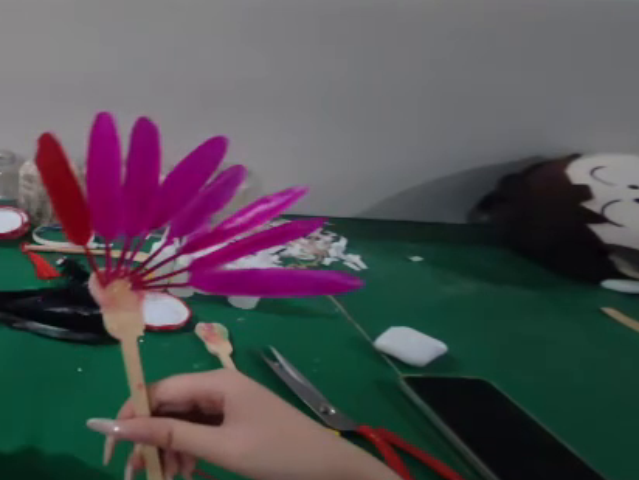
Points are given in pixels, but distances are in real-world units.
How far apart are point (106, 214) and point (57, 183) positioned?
1.38 inches

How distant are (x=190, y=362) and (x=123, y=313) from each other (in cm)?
20.9

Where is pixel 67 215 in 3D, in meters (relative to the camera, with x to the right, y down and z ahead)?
(-0.110, -0.016, 0.221)

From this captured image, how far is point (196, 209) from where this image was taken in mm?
273

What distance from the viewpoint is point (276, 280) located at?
0.278 meters

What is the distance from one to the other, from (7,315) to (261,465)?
294 mm

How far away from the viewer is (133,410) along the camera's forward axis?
251mm

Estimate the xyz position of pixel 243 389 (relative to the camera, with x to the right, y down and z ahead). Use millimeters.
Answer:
(-33, 99, 265)

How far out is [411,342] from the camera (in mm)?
562

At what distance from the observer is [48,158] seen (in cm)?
20.6

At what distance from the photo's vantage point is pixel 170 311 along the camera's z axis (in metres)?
0.493

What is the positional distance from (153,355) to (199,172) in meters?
0.251

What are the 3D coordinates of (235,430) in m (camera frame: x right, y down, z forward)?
(-0.035, 0.121, 0.252)

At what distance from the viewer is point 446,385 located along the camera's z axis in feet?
1.721

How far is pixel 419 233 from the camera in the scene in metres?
0.912

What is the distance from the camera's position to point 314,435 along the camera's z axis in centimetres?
26.3
